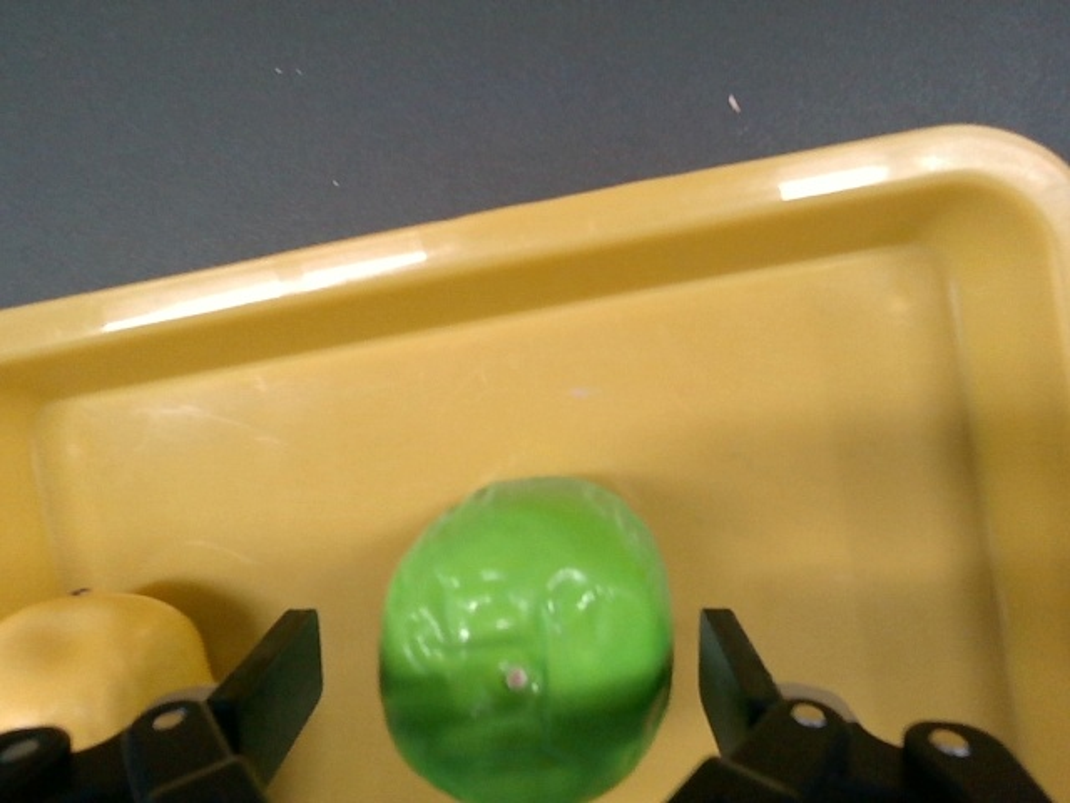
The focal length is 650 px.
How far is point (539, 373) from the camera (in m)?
0.195
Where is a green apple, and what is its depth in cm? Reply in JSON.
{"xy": [527, 644], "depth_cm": 12.7}
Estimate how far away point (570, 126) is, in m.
0.192
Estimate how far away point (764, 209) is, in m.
0.169
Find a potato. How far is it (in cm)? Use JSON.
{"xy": [84, 661], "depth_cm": 16.6}
